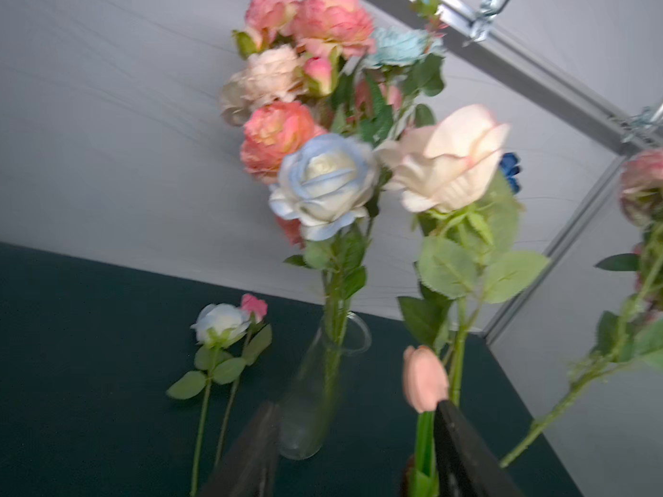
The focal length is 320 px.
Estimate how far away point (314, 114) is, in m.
0.28
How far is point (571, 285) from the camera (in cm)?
74.5
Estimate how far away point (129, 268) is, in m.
0.59
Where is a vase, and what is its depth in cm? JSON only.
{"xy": [326, 372], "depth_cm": 38.5}
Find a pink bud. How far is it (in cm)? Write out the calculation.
Position in the image: (425, 380)
Endpoints: (403, 379), (447, 379)
Apparent span = 447 - 403 = 44 px
Physical span ≈ 3.3 cm
Depth = focal length · physical span / apparent span = 320 · 3.3 / 44 = 24.0 cm
